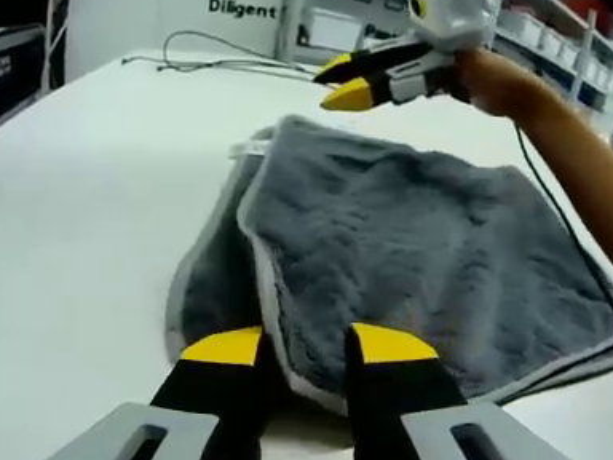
### Determine whether the spot at pixel <79, 118> or the spot at pixel <190, 85> is closer to the camera.
The spot at pixel <79, 118>.

### Determine whether the spot at pixel <200, 272> or the spot at pixel <90, 321> is closer to the camera.
The spot at pixel <90, 321>.

### Determine whether the spot at pixel <312, 35> or the spot at pixel <235, 320> is closer to the camera.
The spot at pixel <235, 320>.

### More than 200 cm between the camera and the spot at pixel <246, 67>? True or false?
False.

